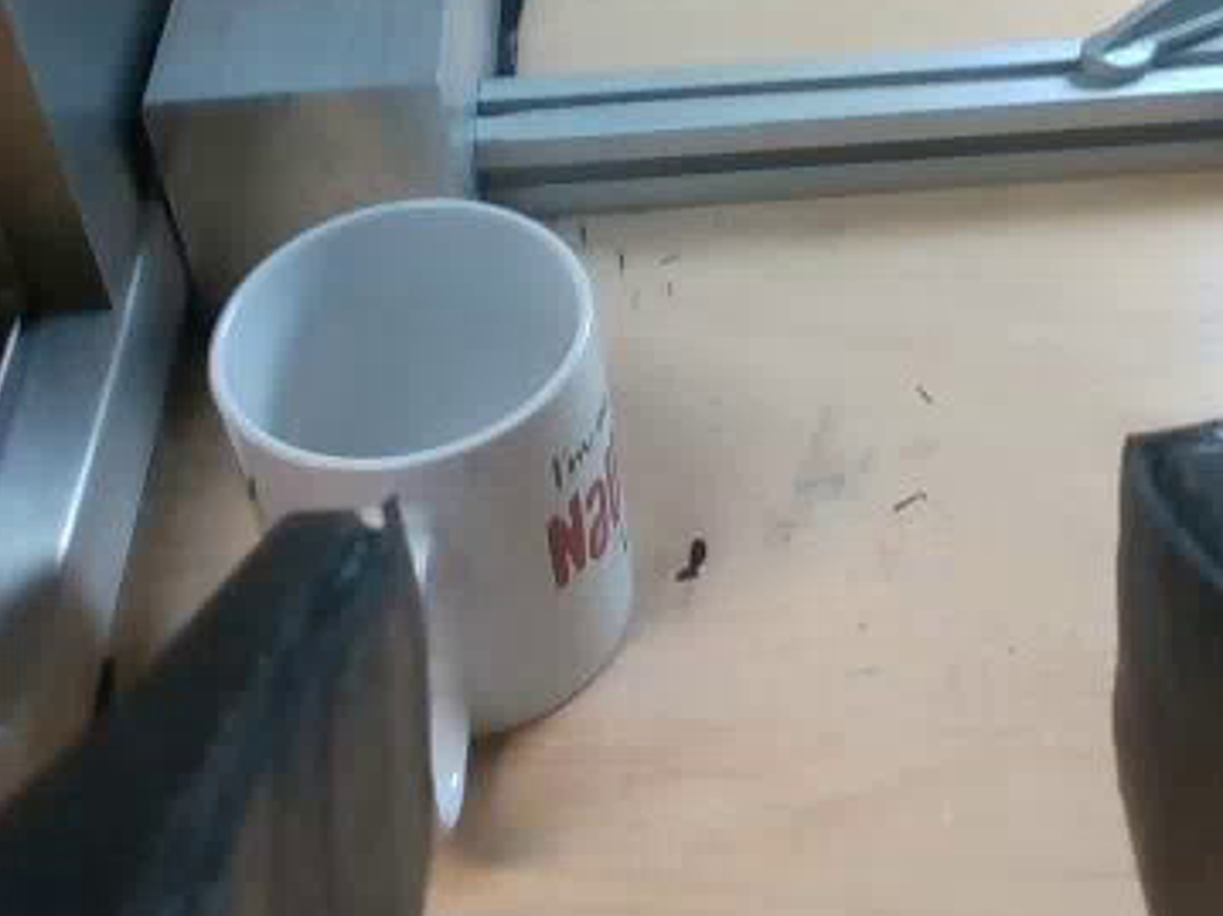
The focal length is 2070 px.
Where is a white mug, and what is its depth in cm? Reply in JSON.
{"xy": [413, 359], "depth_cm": 49.6}
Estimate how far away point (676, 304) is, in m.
0.580
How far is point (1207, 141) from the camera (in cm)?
60.6
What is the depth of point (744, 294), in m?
0.581
